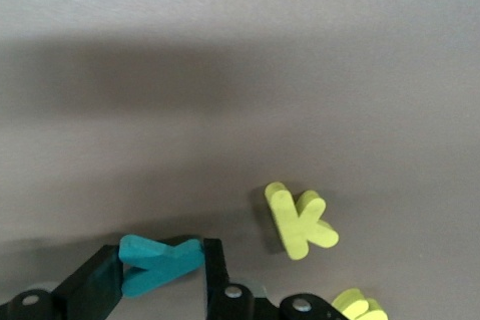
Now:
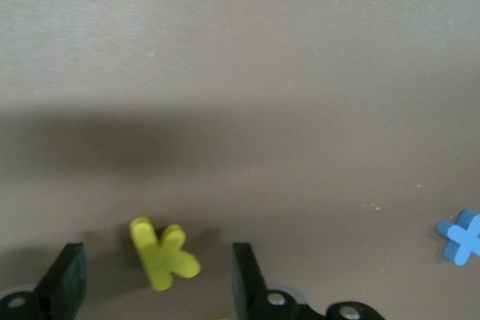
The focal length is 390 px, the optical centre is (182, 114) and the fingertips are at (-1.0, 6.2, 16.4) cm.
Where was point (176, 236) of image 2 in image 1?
[315, 204]
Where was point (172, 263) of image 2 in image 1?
[310, 232]
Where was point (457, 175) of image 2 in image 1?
out of view
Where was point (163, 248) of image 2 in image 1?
[302, 216]
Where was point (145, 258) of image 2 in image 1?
[282, 226]
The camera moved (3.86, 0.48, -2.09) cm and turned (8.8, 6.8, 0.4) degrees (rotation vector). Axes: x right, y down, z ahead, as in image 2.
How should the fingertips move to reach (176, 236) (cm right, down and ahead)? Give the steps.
Match in image 1: (315, 204)
Lens distortion: small
With the camera's turn undone = (315, 204) rotated by (-8.8, -6.8, -0.4) degrees = (271, 265)
Parallax in x = 271 - 176 = 95 px
Pixels from centre = 271 - 182 = 89 px
Depth = (focal length * move right - pixels from centre * move ahead) / parallax = (390 * 3.86 - 89 * (-2.09)) / 95 = (1505.4 - (-186.01)) / 95 = 1691.41 / 95 = 17.8 cm
Right of the camera = (x - centre x) * depth / focal length = (176 - 182) * 17.8 / 390 = -0.3 cm
Down from the camera = (y - centre y) * depth / focal length = (236 - 114) * 17.8 / 390 = 5.6 cm
Offset = (right, down, depth) - fingertips = (-0.3, 5.6, 17.8) - (-1.0, 6.2, 16.4) = (0.7, -0.6, 1.4) cm
Would closing now pinch that exact spot? no
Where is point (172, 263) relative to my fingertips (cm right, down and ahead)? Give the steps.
Match in image 1: (310, 232)
Lens distortion: small
With the camera's turn undone = (310, 232) rotated by (-8.8, -6.8, -0.4) degrees = (267, 295)
Parallax in x = 267 - 172 = 95 px
Pixels from centre = 267 - 182 = 85 px
Depth = (focal length * move right - pixels from centre * move ahead) / parallax = (390 * 3.86 - 85 * (-2.09)) / 95 = (1505.4 - (-177.65)) / 95 = 1683.05 / 95 = 17.7 cm
Right of the camera = (x - centre x) * depth / focal length = (172 - 182) * 17.7 / 390 = -0.5 cm
Down from the camera = (y - centre y) * depth / focal length = (263 - 114) * 17.7 / 390 = 6.8 cm
Offset = (right, down, depth) - fingertips = (-0.5, 6.8, 17.7) - (-1.0, 6.2, 16.4) = (0.5, 0.6, 1.3) cm
Would closing now pinch that exact spot? maybe
